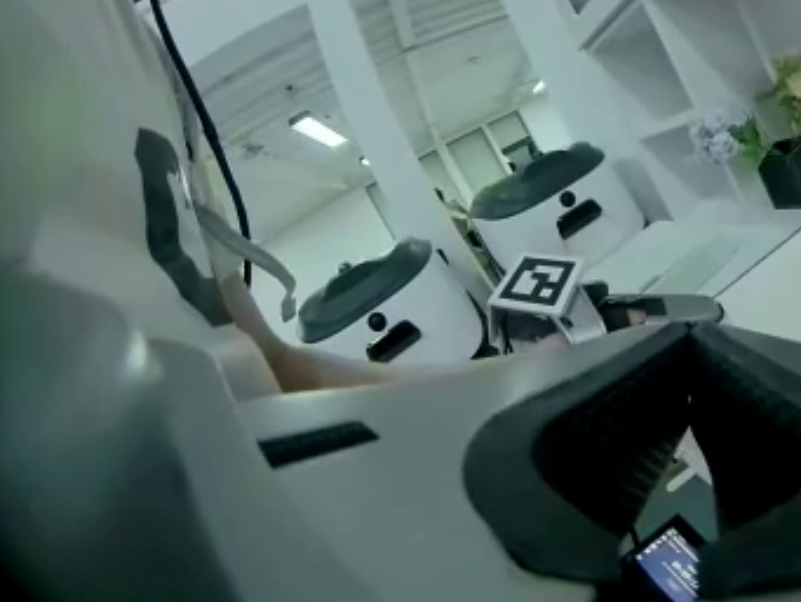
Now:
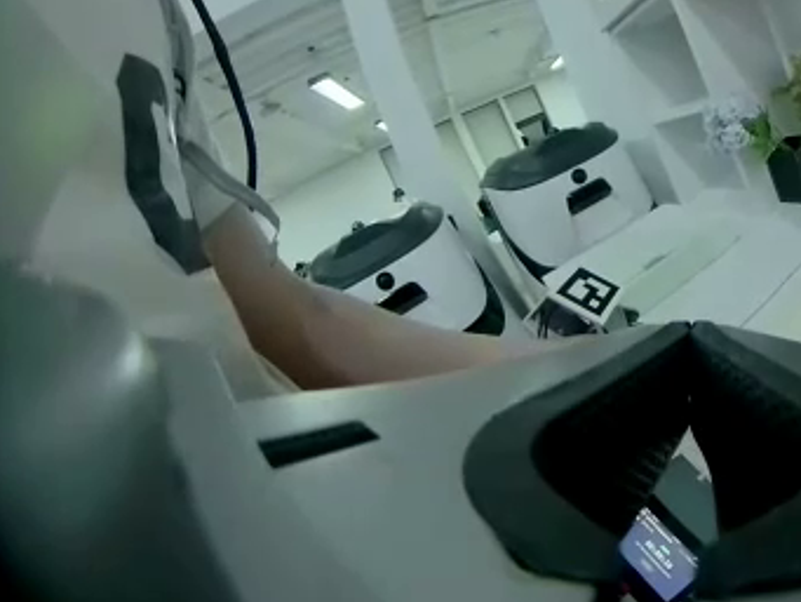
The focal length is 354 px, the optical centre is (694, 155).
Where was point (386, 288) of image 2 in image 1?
[378, 328]
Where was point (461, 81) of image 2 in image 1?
[443, 111]
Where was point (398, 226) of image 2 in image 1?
[386, 264]
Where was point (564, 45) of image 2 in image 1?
[543, 67]
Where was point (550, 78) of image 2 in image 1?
[533, 102]
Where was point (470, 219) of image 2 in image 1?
[461, 252]
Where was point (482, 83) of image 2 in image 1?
[465, 112]
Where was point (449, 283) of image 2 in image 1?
[443, 319]
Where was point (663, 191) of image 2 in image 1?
[655, 208]
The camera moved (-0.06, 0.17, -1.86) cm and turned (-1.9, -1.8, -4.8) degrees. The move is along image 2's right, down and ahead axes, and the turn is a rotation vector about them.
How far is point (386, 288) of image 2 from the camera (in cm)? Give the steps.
In image 1: (378, 328)
Lens distortion: too large to triangulate
Depth ≈ 78.1 cm
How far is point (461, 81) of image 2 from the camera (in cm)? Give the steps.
In image 1: (443, 111)
Lens distortion: too large to triangulate
Depth ≈ 380.1 cm
